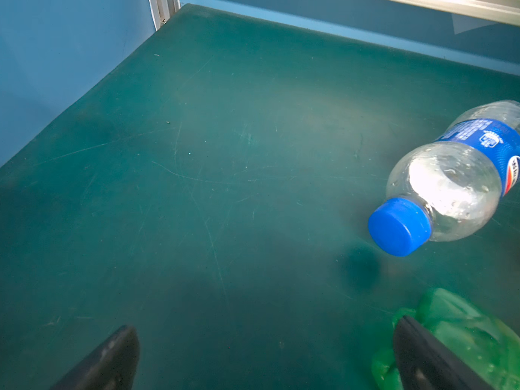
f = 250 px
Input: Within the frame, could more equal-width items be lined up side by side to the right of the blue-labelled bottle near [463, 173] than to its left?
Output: No.
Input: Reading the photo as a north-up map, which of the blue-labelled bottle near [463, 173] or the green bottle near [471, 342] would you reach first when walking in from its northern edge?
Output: The blue-labelled bottle.
